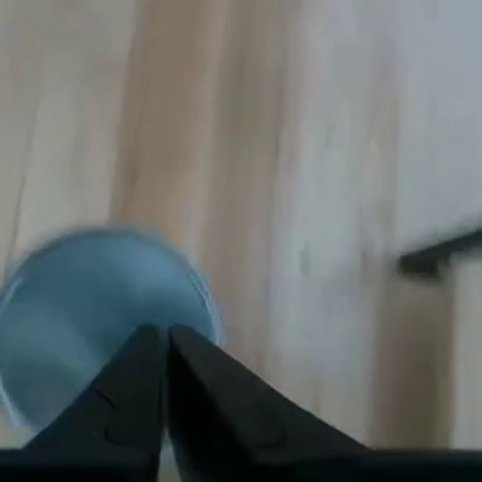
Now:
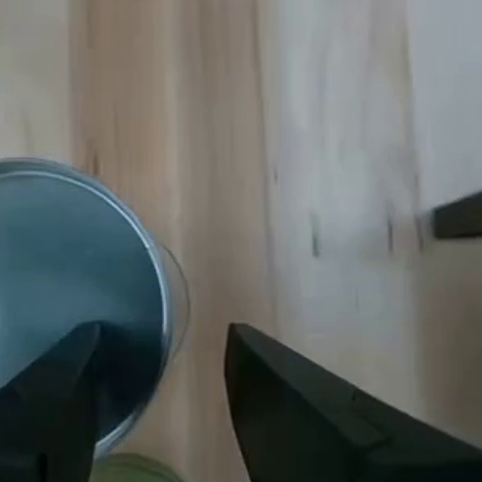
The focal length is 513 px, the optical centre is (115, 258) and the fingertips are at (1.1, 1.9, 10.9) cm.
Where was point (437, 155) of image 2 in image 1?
[408, 209]
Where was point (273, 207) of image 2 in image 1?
[275, 240]
